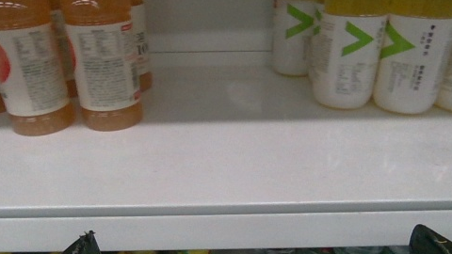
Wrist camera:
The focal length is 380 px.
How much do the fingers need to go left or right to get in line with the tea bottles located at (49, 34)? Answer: Left 16.0 cm.
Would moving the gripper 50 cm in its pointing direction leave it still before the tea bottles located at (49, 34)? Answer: Nope.
